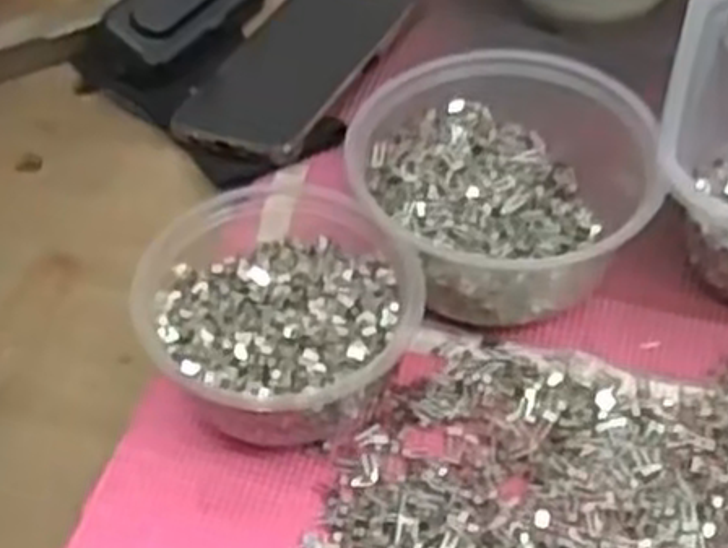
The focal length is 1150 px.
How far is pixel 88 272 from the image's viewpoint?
560 mm

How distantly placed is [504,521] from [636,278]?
0.150m

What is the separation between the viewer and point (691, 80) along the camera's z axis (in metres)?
0.529

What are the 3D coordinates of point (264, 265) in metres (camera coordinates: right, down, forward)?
(-0.043, -0.003, 0.491)

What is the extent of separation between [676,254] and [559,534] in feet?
0.531

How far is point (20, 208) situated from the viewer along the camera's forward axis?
593 mm

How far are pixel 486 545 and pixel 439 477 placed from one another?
3.8 centimetres

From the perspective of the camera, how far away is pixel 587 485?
0.465 m

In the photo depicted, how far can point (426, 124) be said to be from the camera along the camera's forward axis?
545 millimetres

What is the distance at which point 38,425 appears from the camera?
49.9cm

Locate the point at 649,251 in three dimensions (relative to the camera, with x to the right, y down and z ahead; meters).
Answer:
(0.133, -0.010, 0.549)

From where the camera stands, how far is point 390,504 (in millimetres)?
455

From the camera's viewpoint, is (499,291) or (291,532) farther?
(499,291)

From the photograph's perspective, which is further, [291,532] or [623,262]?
[623,262]

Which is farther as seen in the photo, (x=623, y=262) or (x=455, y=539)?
(x=623, y=262)

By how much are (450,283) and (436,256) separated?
13 millimetres

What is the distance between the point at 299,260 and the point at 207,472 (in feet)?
0.324

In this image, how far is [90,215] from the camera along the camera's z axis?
1.929 feet

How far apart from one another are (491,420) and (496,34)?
26.7 centimetres

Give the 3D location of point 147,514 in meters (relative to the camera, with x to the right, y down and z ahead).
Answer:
(-0.088, 0.097, 0.454)

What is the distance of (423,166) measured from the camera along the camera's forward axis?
0.526 meters
